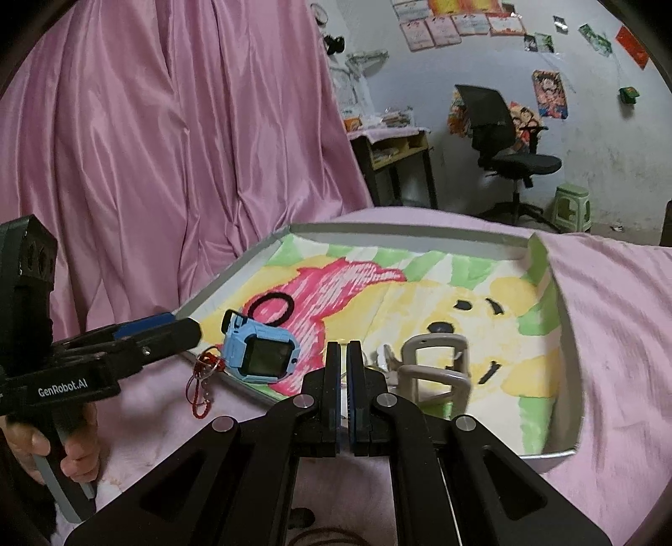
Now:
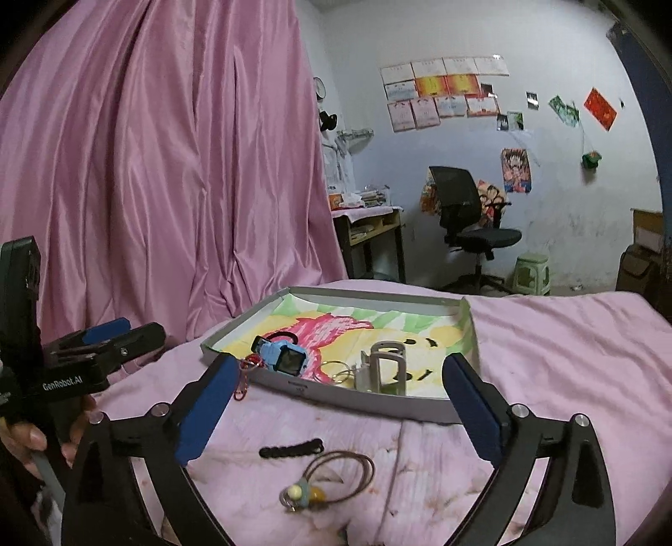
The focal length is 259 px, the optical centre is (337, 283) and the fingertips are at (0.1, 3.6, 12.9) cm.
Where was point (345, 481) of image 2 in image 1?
out of view
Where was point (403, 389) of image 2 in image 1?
[463, 405]
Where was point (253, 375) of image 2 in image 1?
[218, 378]
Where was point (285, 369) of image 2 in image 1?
[261, 370]
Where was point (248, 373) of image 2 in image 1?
[206, 379]
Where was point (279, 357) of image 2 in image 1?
[246, 355]
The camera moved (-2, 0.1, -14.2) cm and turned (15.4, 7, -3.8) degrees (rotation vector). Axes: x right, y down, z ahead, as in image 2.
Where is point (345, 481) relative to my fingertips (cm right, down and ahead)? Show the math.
Match in image 1: out of view, so can't triangulate
Depth: about 16.2 cm
Right of the camera: about 0.6 cm
Down from the camera: about 15.9 cm
From the fingertips = (right, down, depth) - fingertips = (0.6, 15.9, 16.2) - (0.1, 3.6, 12.9) = (0.5, 12.3, 3.3) cm
Between the fingers? no
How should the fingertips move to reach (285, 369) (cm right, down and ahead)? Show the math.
Match in image 1: (261, 370)
Lens distortion: small
Corrected for the turn = (261, 370) rotated by (-15.4, -7, 3.8) degrees = (201, 457)
Shift in y = 457 - 369 = 88 px
Pixels from centre = 457 - 283 = 174 px
Depth = (focal length * move down - pixels from centre * move ahead) / shift = (259 * 0.1 - 174 * (-14.2)) / 88 = (25.9 - (-2470.8)) / 88 = 2496.7 / 88 = 28.4 cm
Right of the camera: about -6.0 cm
Down from the camera: about 10.0 cm
From the fingertips = (right, down, depth) - fingertips = (-6.0, 10.0, 28.4) - (0.1, 3.6, 12.9) = (-6.1, 6.4, 15.5) cm
Between the fingers? no
